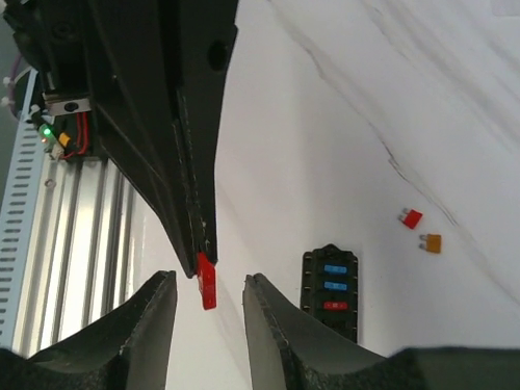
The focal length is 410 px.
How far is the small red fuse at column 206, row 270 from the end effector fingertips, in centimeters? 0.9 centimeters
